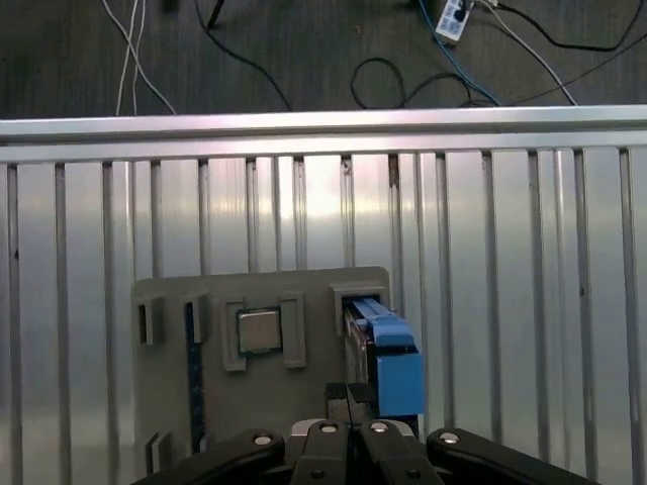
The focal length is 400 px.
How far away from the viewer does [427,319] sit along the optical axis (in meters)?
0.336

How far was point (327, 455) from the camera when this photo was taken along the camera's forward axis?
0.097 m

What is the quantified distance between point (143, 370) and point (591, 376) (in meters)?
0.375

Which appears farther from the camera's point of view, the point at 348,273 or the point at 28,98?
the point at 28,98

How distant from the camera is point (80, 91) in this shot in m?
1.184

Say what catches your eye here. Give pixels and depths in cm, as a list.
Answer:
- blue bracket (396,370): 17.5 cm

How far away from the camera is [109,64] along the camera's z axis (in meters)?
1.186

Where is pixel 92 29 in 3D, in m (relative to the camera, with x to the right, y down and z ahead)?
(-0.685, -0.651, 1.188)

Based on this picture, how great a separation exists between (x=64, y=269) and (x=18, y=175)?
87mm

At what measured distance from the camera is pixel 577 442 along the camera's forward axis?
1.100ft

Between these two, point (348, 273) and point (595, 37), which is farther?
point (595, 37)

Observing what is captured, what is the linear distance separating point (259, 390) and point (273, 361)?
0.026 metres

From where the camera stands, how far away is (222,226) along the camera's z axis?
1.096ft

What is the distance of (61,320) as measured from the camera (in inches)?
13.01

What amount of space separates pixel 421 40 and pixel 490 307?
3.601 ft

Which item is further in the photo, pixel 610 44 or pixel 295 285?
pixel 610 44

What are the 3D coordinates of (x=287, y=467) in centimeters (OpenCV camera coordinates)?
(-0.9, 5.8, 10.4)

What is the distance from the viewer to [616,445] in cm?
33.6
